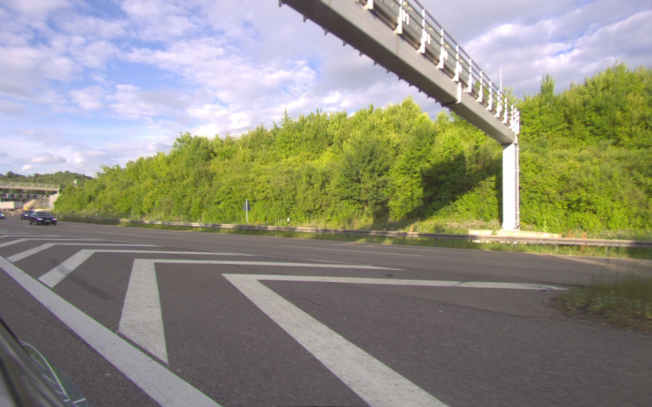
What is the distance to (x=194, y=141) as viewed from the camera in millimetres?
53911

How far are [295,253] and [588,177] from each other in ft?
65.4

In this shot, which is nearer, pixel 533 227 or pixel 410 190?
pixel 533 227

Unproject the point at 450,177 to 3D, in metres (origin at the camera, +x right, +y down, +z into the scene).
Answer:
(9.65, -1.83, 25.30)

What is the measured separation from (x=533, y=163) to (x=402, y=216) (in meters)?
9.91

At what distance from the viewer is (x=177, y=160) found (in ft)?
199

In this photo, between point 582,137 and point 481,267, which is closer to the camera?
point 481,267

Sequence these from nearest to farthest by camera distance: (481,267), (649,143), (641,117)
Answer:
(481,267)
(649,143)
(641,117)

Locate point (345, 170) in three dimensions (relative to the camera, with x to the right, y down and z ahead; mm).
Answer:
(2207, -2778, 29994)

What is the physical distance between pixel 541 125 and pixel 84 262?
3551 cm

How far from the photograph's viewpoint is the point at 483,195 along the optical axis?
2478 centimetres

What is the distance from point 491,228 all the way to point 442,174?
5924 millimetres

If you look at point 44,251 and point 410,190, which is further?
point 410,190

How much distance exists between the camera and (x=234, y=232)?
29.3 metres

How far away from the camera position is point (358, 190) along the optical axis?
2811 cm

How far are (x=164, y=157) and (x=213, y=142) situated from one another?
15.7 meters

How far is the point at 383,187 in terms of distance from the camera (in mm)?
28154

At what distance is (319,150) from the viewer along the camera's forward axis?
142ft

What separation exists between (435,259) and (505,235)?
11760mm

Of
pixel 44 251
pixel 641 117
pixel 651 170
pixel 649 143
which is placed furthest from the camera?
pixel 641 117

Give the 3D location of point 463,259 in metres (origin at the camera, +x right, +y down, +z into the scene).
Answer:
(4.75, 1.85, 11.29)

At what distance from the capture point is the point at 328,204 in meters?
30.1

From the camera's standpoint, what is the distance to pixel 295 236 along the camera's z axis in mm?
25085
